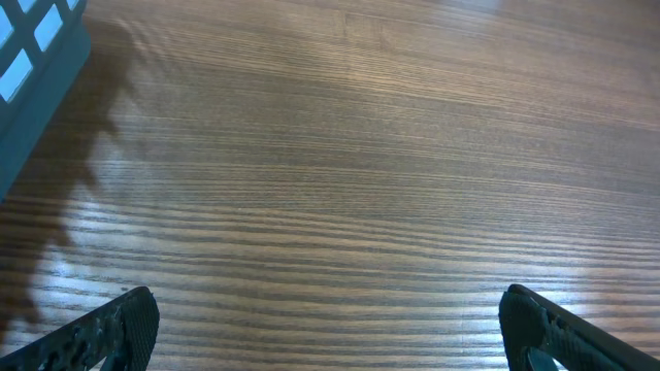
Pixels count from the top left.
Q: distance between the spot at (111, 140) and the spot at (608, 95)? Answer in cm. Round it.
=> 48 cm.
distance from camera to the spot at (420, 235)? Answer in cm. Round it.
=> 23 cm.
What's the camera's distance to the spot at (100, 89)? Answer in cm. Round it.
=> 23 cm.
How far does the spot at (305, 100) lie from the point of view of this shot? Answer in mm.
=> 263 mm.
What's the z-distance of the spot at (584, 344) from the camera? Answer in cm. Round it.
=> 7 cm.
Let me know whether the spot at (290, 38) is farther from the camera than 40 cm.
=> No.
